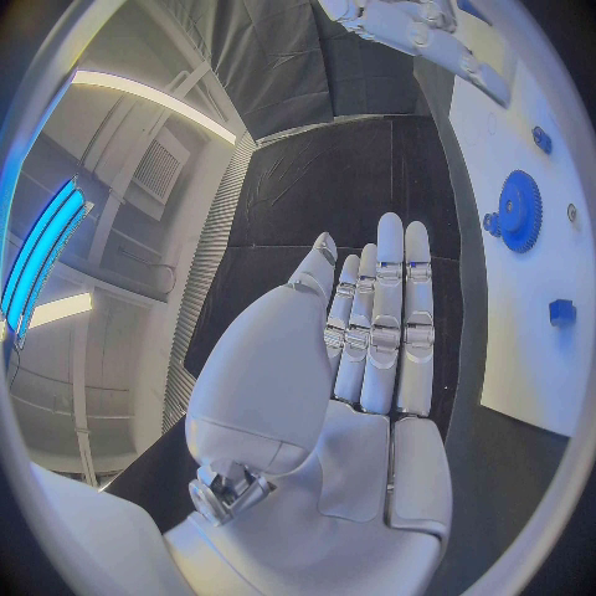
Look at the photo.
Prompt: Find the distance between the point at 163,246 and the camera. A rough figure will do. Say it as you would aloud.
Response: fifty-six inches

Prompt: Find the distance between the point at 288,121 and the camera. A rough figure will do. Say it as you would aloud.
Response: thirty-eight inches

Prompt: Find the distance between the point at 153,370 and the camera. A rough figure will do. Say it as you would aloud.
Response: forty-nine inches

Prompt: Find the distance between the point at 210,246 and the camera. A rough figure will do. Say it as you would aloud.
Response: forty-seven inches

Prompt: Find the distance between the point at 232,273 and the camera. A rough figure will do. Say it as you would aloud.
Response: thirty-nine inches

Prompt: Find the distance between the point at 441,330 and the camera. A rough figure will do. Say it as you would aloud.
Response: nineteen inches

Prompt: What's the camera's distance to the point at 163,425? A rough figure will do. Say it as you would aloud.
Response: forty-four inches

